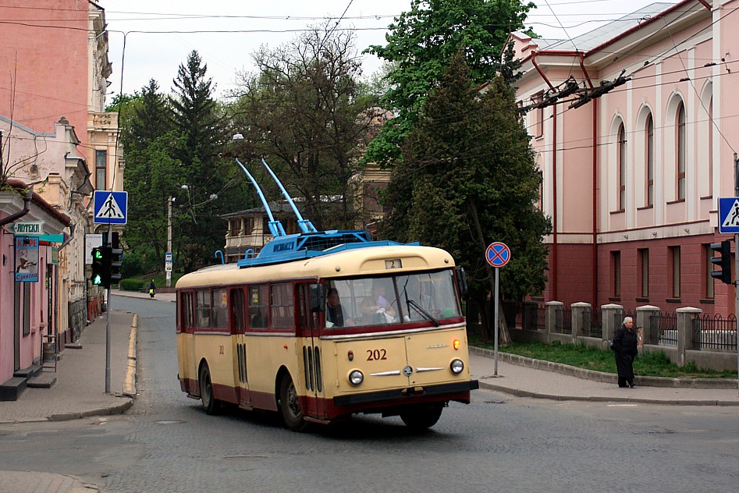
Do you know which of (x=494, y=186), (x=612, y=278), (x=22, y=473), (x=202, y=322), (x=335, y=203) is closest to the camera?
(x=22, y=473)

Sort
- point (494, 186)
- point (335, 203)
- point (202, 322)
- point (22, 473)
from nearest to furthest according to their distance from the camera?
1. point (22, 473)
2. point (202, 322)
3. point (494, 186)
4. point (335, 203)

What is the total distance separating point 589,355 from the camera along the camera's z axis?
92.4 ft

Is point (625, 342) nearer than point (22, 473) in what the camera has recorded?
No

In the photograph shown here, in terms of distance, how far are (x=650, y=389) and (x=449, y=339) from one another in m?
8.39

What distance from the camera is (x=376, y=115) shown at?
166ft

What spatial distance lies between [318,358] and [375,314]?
3.24 feet

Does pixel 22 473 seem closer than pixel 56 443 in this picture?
Yes

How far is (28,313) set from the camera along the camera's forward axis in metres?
23.4

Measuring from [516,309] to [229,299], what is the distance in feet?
64.0

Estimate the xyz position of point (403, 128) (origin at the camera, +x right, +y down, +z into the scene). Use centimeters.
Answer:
(149, -512, 4514)

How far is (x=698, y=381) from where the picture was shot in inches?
834

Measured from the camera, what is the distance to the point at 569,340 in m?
31.3

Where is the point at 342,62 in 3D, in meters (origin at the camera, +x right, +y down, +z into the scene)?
(-1.32, -8.88, 50.39)

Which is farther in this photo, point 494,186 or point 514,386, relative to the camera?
point 494,186

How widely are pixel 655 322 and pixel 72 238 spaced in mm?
21503

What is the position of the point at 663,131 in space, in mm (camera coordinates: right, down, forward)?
(10367, -4057, 36871)

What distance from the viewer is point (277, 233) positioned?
21.6 meters

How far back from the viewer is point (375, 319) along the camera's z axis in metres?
14.3

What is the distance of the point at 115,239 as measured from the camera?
21721mm

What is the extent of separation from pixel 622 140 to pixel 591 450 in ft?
97.0

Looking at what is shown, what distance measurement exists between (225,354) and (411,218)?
17.3 meters

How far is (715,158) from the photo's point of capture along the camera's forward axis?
30.7 m
